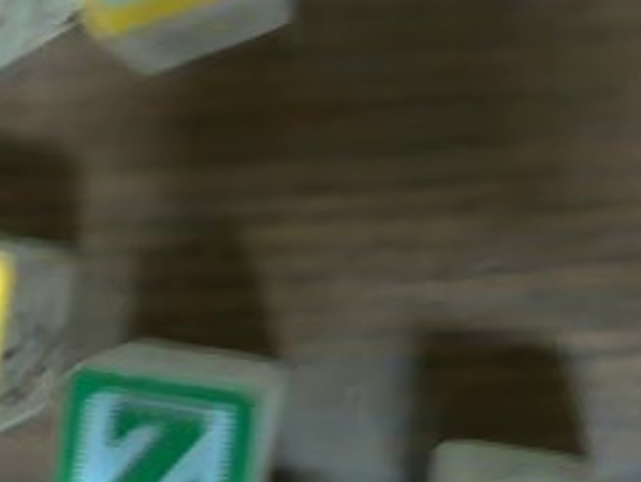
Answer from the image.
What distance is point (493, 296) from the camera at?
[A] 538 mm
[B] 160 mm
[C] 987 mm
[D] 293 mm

B

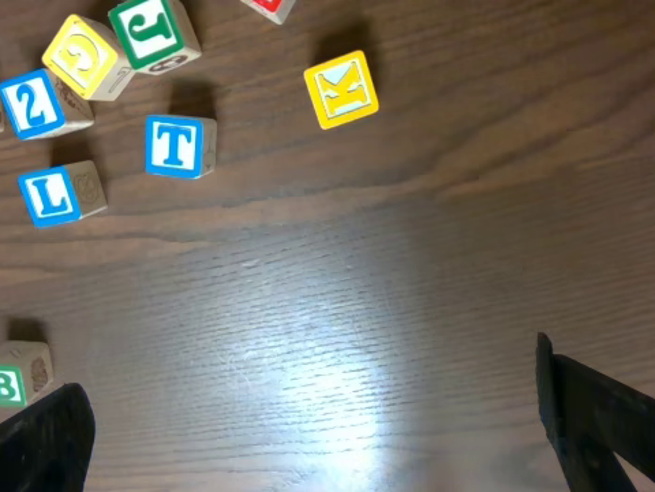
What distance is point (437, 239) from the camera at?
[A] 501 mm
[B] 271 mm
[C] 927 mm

B

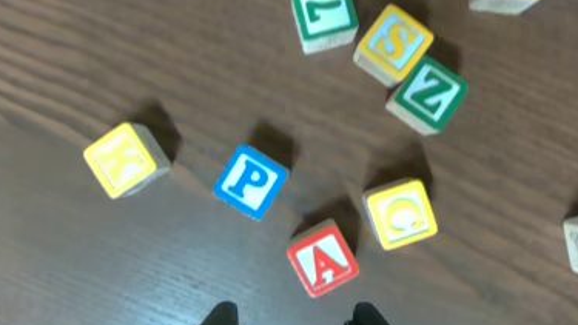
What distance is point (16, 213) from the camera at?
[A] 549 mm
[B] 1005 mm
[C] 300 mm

C

